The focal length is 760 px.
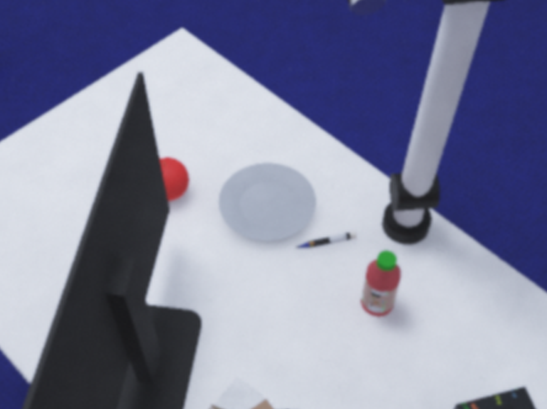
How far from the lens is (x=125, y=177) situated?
979 mm

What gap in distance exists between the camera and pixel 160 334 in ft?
3.936

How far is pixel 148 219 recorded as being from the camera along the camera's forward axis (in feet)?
3.689

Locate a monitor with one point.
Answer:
(111,325)

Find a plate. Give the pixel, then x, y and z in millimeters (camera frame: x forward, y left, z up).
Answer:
(266, 201), at (1368, 12, 6)

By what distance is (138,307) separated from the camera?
1.011 metres

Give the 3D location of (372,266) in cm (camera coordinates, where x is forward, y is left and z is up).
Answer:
(116.0, -15.2, -9.6)

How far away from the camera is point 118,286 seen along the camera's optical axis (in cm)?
94.0

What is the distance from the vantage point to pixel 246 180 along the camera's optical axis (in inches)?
54.70

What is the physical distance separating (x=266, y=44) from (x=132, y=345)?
1922 millimetres

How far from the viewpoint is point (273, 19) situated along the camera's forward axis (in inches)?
113.36

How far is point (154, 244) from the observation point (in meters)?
1.172

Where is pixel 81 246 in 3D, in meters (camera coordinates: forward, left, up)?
(0.844, 0.216, -0.047)
